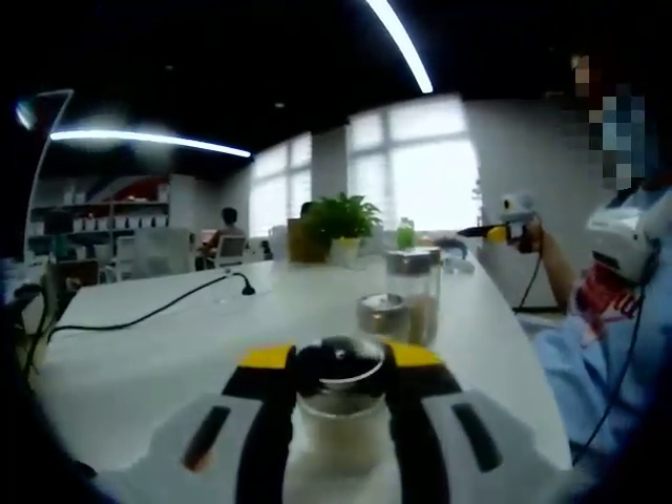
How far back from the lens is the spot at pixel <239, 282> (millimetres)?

680

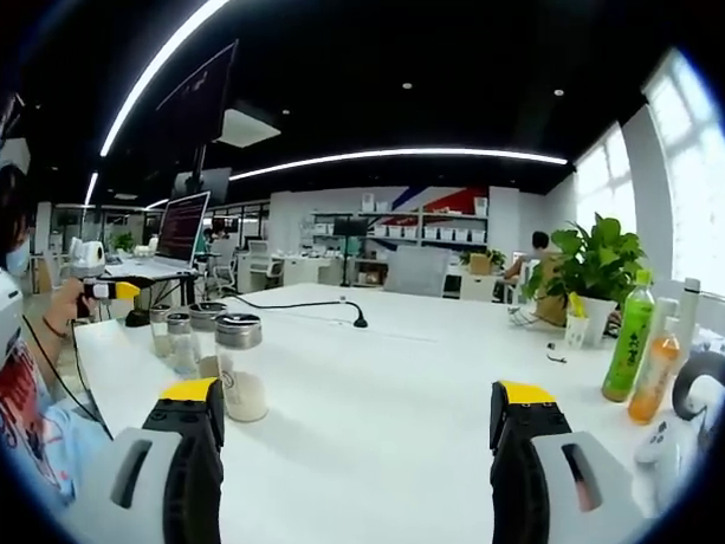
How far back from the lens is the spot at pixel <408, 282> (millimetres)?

1688

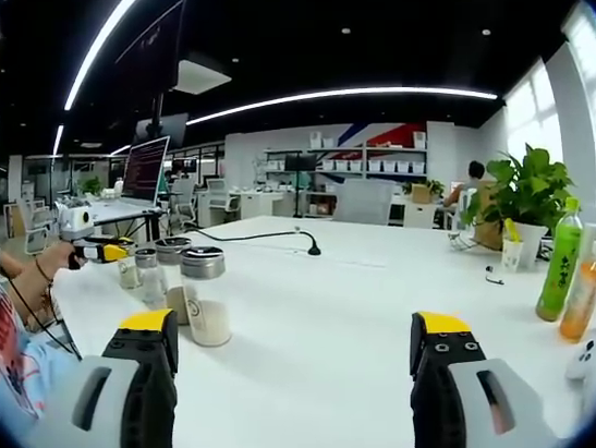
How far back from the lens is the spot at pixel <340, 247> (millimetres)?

731

